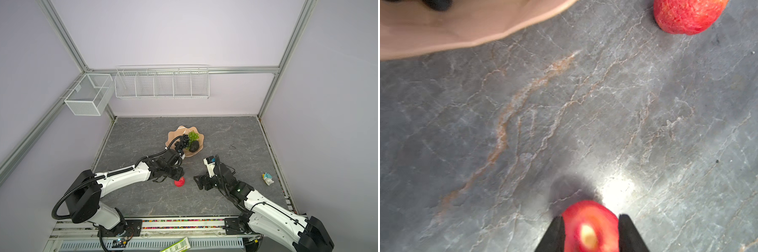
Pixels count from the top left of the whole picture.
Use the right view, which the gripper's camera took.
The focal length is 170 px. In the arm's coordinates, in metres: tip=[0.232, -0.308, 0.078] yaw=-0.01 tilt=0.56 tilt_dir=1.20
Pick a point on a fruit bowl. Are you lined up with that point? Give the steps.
Fruit bowl: at (499, 18)
Going straight down, the gripper lands at: (569, 192)
Gap right in the picture ~ -0.051 m
Gap up in the picture ~ 0.118 m
Picture right, in the arm's axes = (cos(yaw), sin(yaw)) = (cos(-0.01), sin(-0.01)) = (1.000, -0.010)
Picture up, in the arm's axes = (-sin(yaw), cos(yaw)) = (0.010, 1.000)
Move = gap right * picture right + gap up * picture up = -0.051 * (1.000, -0.010) + 0.118 * (0.010, 1.000) = (-0.050, 0.119) m
New position = tip + move = (0.232, -0.308) + (-0.050, 0.119) = (0.182, -0.189) m
Length of the move = sqrt((-0.050)**2 + 0.119**2) = 0.129 m
Lined up (within 0.02 m)? 0.129 >= 0.02, so no
